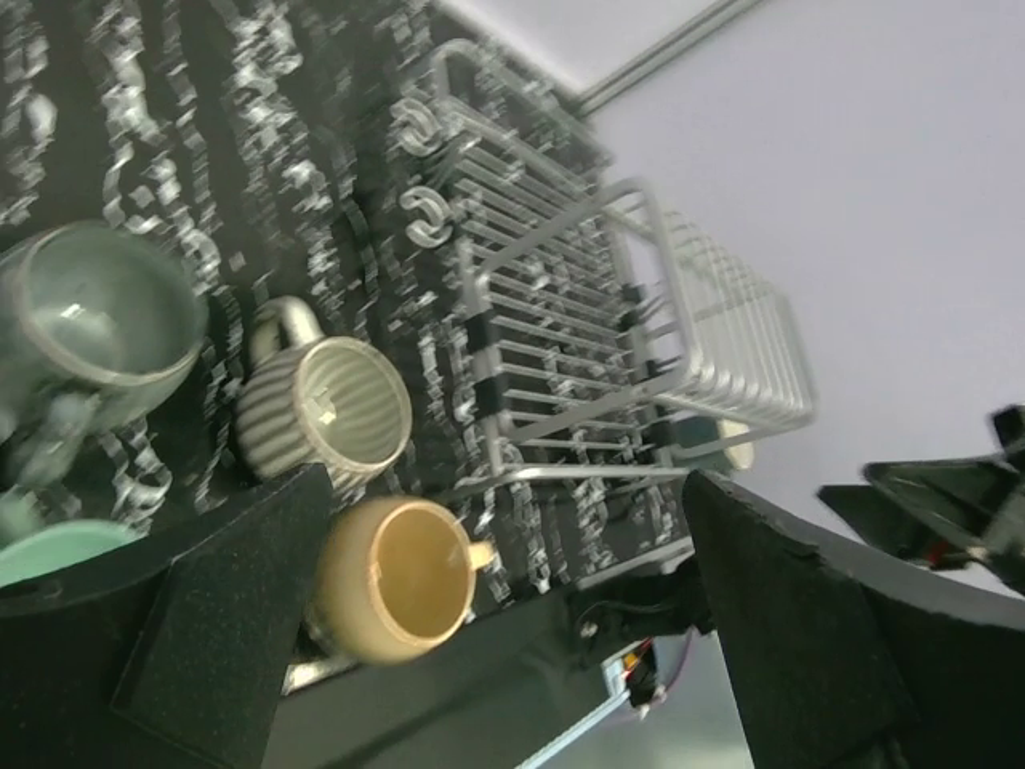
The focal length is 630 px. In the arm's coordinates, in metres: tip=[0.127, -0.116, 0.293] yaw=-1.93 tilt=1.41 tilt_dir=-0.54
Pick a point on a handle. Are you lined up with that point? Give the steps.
Handle: at (290, 313)
Going straight down, the gripper lands at: (93, 586)
Gap right in the image ≈ 0.045 m
Gap up in the image ≈ 0.162 m
Image right, in the arm's axes = (cos(yaw), sin(yaw)) = (cos(-1.93), sin(-1.93)) = (-0.352, -0.936)
Image up, in the arm's axes = (-sin(yaw), cos(yaw)) = (0.936, -0.352)
Move = gap right × image right + gap up × image up = 0.045 × (-0.352, -0.936) + 0.162 × (0.936, -0.352) = (0.136, -0.099) m
Target = tip + move = (0.127, -0.116) + (0.136, -0.099) = (0.263, -0.215) m
Distance to move = √(0.136² + (-0.099)²) = 0.168 m
Lined up (within 0.02 m)? 0.168 ≥ 0.02, so no
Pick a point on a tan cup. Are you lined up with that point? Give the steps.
Tan cup: at (396, 580)
Going straight down, the gripper lands at: (93, 586)
Gap right in the image ≈ 0.169 m
Gap up in the image ≈ 0.022 m
Image right, in the arm's axes = (cos(yaw), sin(yaw)) = (cos(-1.93), sin(-1.93)) = (-0.352, -0.936)
Image up, in the arm's axes = (-sin(yaw), cos(yaw)) = (0.936, -0.352)
Move = gap right × image right + gap up × image up = 0.169 × (-0.352, -0.936) + 0.022 × (0.936, -0.352) = (-0.039, -0.166) m
Target = tip + move = (0.127, -0.116) + (-0.039, -0.166) = (0.088, -0.282) m
Distance to move = √((-0.039)² + (-0.166)²) = 0.171 m
Lined up (within 0.02 m)? 0.171 ≥ 0.02, so no
